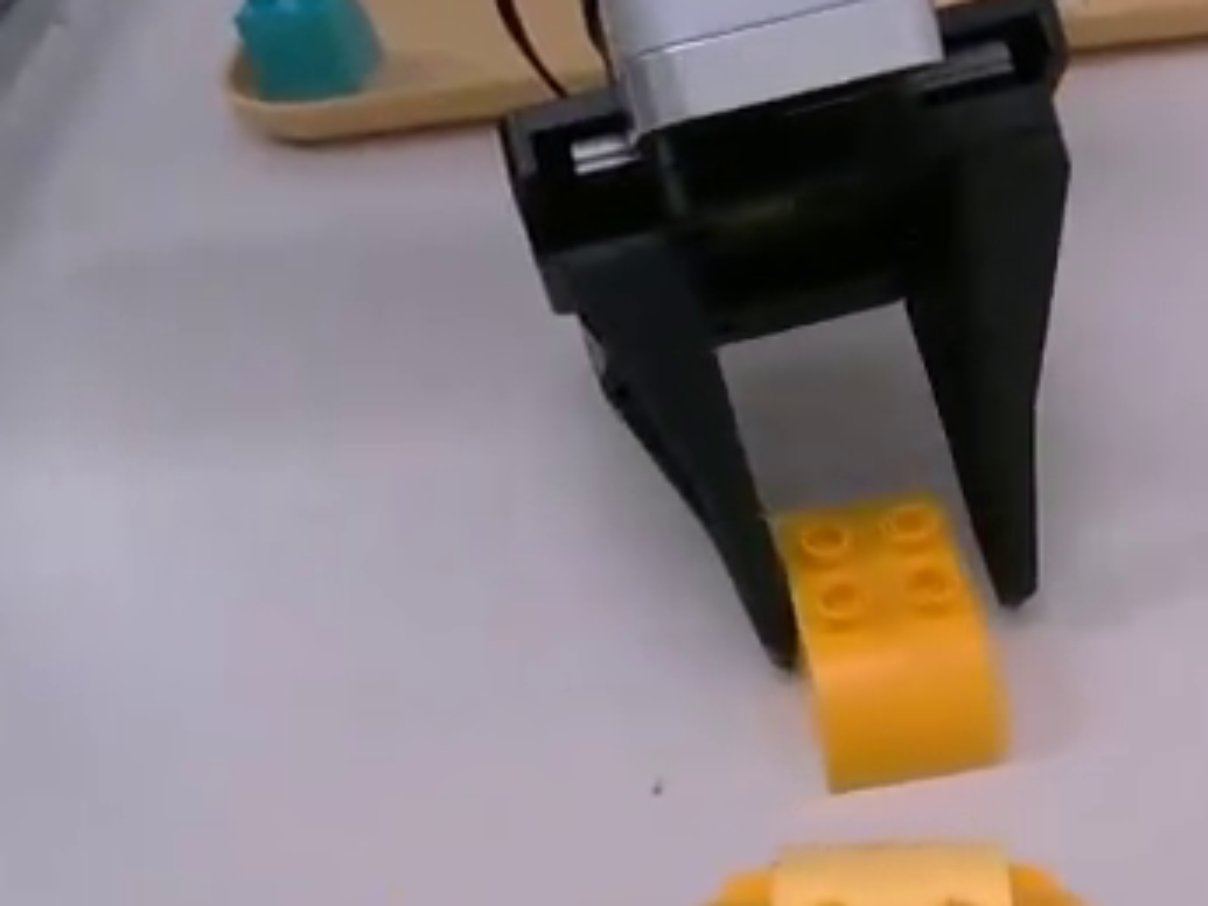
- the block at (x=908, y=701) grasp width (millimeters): 32
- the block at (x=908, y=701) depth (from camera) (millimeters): 235
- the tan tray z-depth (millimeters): 437
